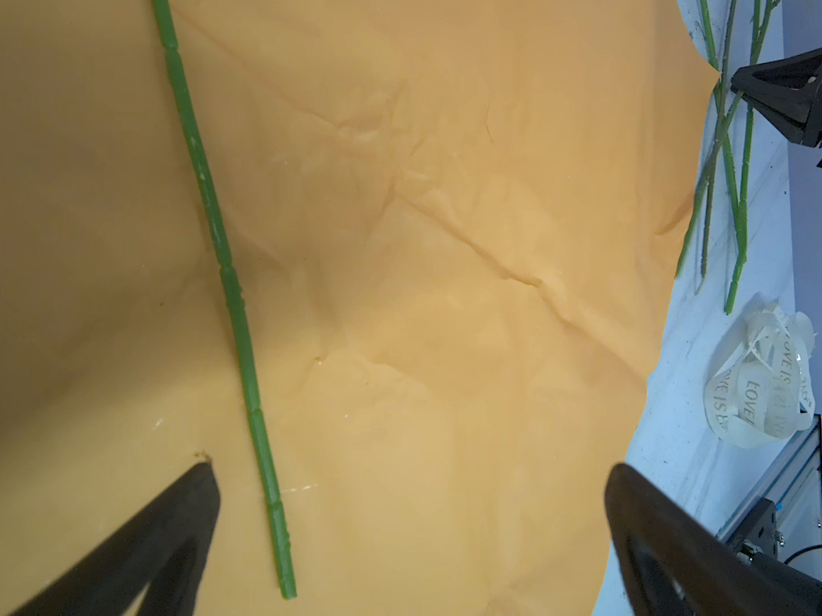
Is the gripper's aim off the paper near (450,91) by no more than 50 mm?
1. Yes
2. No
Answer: 2
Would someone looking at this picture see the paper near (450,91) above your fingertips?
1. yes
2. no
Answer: 1
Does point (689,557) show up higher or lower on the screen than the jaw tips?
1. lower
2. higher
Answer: 1
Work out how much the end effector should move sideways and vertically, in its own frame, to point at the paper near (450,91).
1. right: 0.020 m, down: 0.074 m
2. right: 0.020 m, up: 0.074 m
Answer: 2
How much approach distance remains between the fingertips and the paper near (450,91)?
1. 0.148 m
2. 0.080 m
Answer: 1
